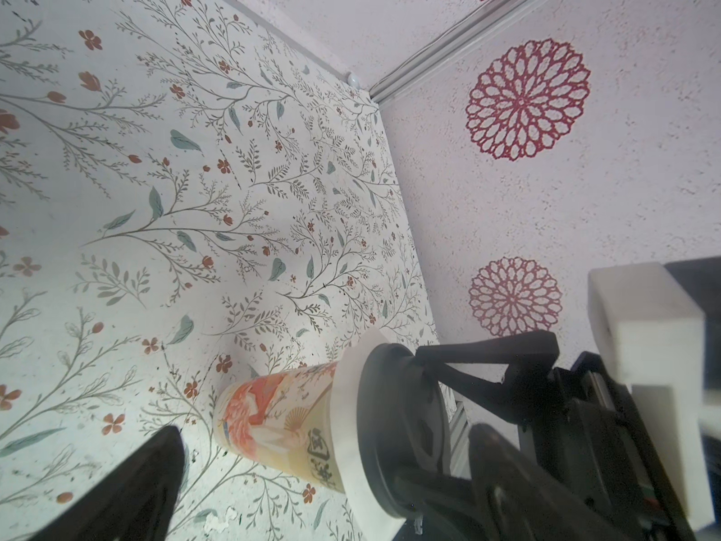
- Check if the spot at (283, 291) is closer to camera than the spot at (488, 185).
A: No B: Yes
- B
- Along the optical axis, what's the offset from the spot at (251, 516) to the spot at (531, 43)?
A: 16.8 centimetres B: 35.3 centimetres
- B
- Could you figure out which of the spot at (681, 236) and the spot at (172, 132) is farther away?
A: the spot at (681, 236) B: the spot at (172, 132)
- A
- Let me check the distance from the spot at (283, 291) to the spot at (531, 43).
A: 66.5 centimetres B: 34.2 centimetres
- A
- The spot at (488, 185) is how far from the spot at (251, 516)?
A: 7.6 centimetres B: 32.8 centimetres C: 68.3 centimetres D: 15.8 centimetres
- C
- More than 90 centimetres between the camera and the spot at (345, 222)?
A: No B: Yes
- A
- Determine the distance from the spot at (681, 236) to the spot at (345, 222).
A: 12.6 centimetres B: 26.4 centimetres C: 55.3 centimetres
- C
